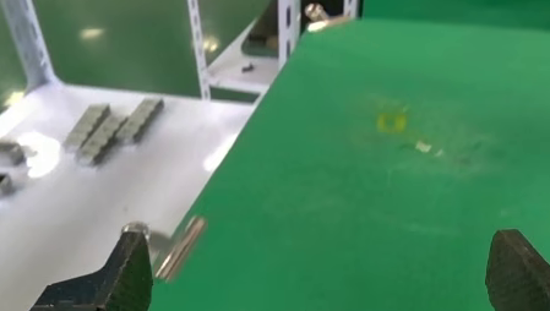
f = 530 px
camera to the surface at (354,98) distance pls
Options: 61.8 centimetres | 25.3 centimetres | 39.5 centimetres | 96.5 centimetres
Answer: 61.8 centimetres
Camera-to-surface at (392,140) range?
Options: 110.6 centimetres | 55.1 centimetres
Answer: 55.1 centimetres
distance from camera to the surface at (463,43)?
Options: 72.4 centimetres | 115.2 centimetres
Answer: 72.4 centimetres
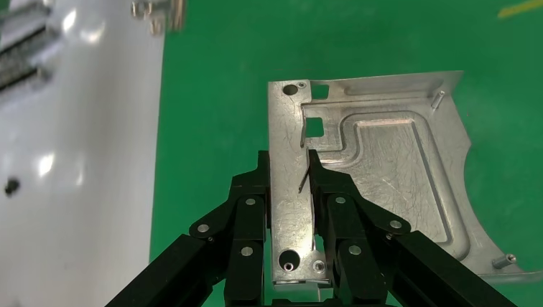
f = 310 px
camera to the surface at (287,257) distance pls
Options: 13.2 centimetres | 8.7 centimetres | 5.8 centimetres | 20.1 centimetres
Answer: 13.2 centimetres
Camera-to-surface at (233,209) range?
Options: 52.5 centimetres | 11.9 centimetres | 25.0 centimetres
Answer: 11.9 centimetres
distance from camera to the surface at (379,54)?
Options: 11.0 centimetres | 7.2 centimetres | 16.9 centimetres | 26.0 centimetres
Answer: 26.0 centimetres
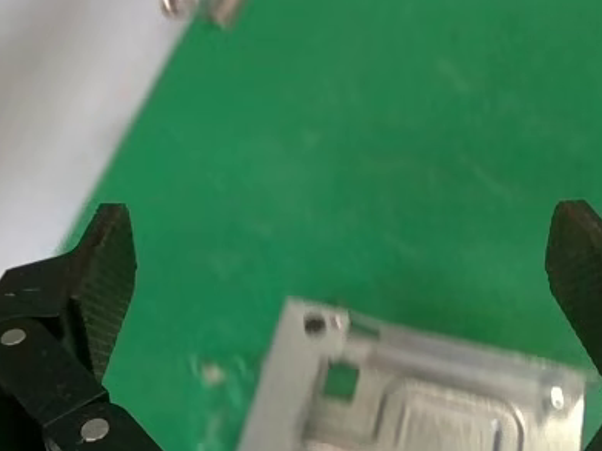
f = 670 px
camera to the surface at (350,413) distance pls
Options: 15.0 centimetres | 24.2 centimetres
Answer: 24.2 centimetres
Camera-to-surface at (313,148) range?
Options: 8.5 centimetres | 30.2 centimetres | 56.8 centimetres | 16.0 centimetres
Answer: 30.2 centimetres
distance from camera to the surface at (214,205)?
Options: 20.1 centimetres | 9.6 centimetres | 29.2 centimetres | 13.9 centimetres
Answer: 29.2 centimetres
